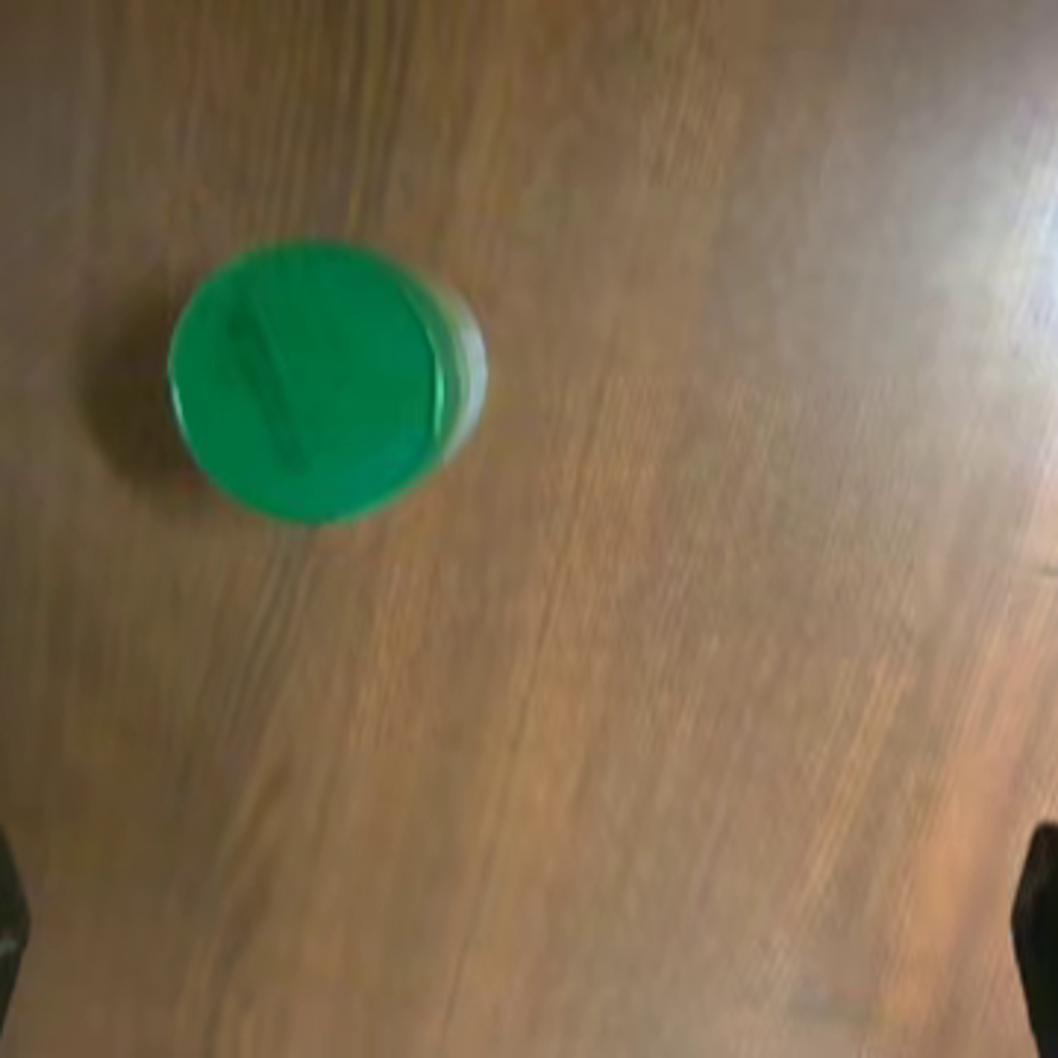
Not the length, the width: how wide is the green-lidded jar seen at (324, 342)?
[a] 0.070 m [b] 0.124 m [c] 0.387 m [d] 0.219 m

[a] 0.070 m

